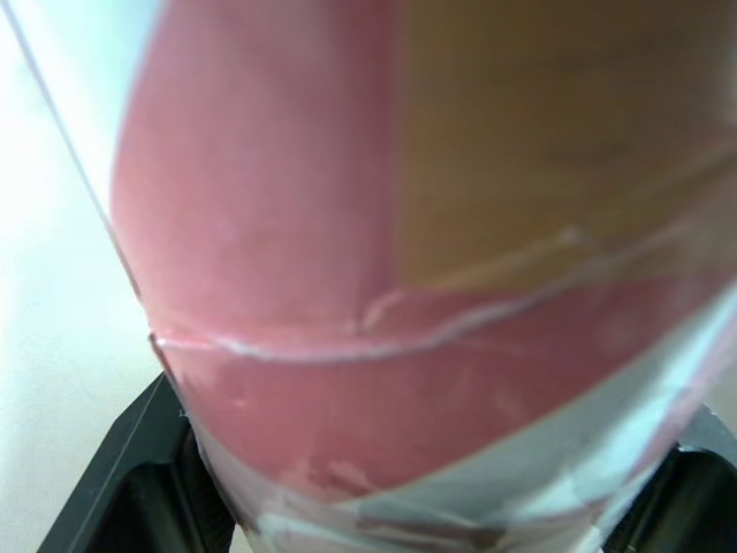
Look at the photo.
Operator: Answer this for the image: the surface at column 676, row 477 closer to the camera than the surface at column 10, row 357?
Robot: Yes.
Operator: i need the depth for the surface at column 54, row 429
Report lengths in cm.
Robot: Approximately 12 centimetres.
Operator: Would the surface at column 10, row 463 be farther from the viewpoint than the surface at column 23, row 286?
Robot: No.
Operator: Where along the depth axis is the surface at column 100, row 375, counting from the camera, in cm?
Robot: Approximately 13 centimetres.
